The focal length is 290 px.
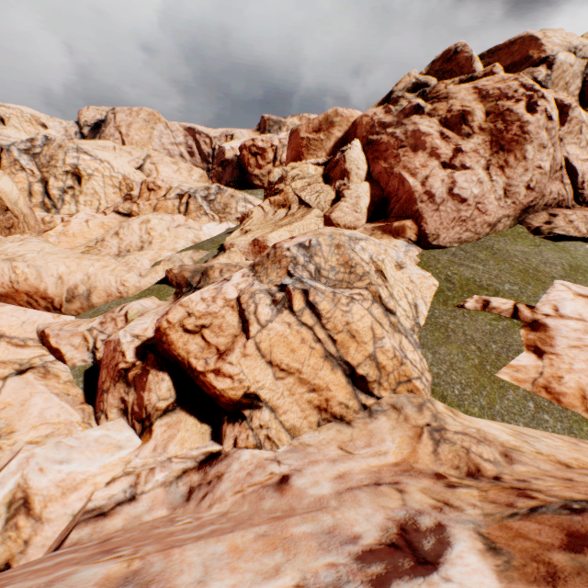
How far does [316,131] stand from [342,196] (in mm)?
5787

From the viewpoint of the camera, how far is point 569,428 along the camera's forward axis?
5816 mm

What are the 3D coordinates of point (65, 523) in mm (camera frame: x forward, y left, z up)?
(4348, 3376, -3390)

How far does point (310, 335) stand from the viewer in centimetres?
611

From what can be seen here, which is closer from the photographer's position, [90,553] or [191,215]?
[90,553]

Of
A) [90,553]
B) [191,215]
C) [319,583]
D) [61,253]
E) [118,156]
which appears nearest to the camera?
[319,583]

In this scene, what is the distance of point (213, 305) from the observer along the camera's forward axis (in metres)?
6.32

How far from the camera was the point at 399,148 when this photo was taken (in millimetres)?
11812

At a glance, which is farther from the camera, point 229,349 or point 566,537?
point 229,349

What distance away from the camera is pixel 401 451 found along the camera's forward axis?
4.98m

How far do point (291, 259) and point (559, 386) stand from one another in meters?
6.37

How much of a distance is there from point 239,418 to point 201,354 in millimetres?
1499

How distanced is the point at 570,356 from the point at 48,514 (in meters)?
10.1

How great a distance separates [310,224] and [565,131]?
1031 centimetres

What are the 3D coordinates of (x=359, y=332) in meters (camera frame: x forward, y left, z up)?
(6.32, -1.41, -0.82)

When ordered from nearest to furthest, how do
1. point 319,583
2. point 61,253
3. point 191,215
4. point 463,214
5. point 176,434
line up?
point 319,583
point 176,434
point 463,214
point 61,253
point 191,215

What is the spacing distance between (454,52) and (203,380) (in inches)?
733

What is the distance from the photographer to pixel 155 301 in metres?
9.56

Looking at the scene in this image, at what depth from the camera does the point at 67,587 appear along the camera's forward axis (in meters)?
2.10

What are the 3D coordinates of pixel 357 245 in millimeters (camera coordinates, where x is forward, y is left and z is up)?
(7348, -1596, 1205)

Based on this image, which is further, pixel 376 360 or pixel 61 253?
pixel 61 253

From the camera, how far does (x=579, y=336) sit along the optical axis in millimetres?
6656

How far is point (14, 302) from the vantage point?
9250mm
